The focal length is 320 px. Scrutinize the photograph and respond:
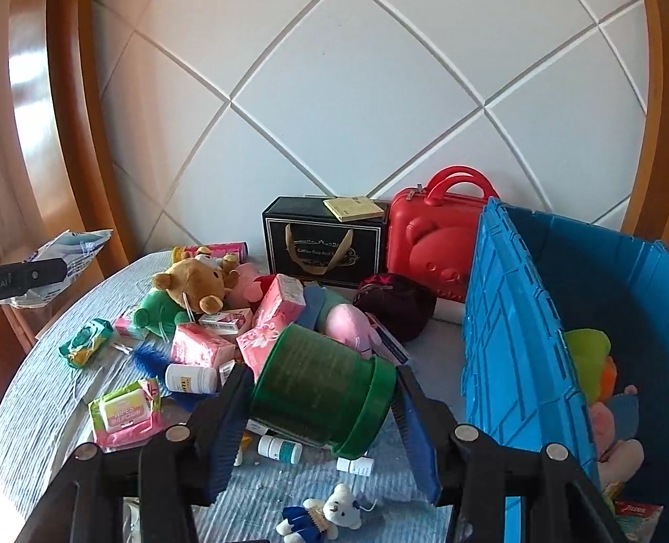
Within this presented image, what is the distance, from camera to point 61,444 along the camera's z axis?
374mm

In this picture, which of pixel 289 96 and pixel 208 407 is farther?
pixel 289 96

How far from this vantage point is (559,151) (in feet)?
1.956

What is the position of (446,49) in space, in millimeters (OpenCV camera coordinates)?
(244, -480, 544)

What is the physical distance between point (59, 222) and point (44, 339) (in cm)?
47.6

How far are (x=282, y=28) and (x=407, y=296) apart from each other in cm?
65.9

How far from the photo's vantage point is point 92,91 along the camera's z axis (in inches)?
25.03

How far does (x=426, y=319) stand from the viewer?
2.071 feet

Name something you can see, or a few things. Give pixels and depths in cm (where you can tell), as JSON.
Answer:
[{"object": "green canister", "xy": [320, 388], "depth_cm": 10.2}, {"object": "packet", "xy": [643, 514]}, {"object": "blue crate", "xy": [509, 333], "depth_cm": 28.5}]

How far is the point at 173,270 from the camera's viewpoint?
1.884 ft

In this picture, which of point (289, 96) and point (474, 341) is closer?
point (474, 341)

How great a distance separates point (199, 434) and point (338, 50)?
0.748 meters

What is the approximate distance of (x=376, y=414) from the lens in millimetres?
99

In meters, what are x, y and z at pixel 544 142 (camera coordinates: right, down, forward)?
(0.495, -0.308, 0.598)

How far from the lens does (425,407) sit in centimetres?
8.7

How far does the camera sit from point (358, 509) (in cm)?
33.7

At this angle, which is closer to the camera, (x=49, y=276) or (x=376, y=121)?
(x=49, y=276)

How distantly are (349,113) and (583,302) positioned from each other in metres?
0.639
